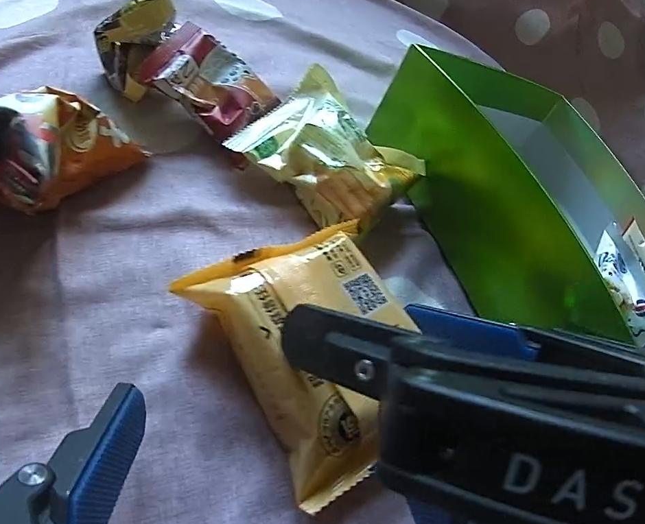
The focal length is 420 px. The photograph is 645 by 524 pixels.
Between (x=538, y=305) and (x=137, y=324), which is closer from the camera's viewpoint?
(x=137, y=324)

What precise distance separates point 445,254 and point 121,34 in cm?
20.5

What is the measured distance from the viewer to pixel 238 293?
0.421 ft

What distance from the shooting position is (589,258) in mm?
148

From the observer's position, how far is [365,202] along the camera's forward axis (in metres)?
0.18

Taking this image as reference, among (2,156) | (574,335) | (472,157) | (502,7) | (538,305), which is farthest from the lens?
(502,7)

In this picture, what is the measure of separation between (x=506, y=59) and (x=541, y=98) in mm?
329

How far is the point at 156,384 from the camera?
0.13 m

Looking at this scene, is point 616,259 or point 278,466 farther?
point 616,259

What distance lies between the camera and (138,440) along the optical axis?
0.10 m

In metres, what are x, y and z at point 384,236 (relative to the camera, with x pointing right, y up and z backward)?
(0.032, 0.013, -0.212)

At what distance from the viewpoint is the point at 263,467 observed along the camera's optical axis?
124 mm

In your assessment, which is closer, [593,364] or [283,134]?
[593,364]

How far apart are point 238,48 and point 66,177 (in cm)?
18.3

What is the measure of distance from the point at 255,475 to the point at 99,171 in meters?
0.13

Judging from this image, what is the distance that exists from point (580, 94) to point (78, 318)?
2.535 feet

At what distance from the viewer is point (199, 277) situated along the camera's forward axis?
0.442ft

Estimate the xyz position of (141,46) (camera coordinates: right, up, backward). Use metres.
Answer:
(-0.088, 0.112, -0.180)

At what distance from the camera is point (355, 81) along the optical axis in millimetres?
301

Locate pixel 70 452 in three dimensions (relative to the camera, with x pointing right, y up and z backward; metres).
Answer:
(-0.054, -0.042, -0.073)

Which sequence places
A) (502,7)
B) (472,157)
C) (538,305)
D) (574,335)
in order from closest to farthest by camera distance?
1. (574,335)
2. (538,305)
3. (472,157)
4. (502,7)

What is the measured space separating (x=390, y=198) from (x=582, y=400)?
15.1cm

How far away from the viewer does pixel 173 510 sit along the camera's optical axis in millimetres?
104
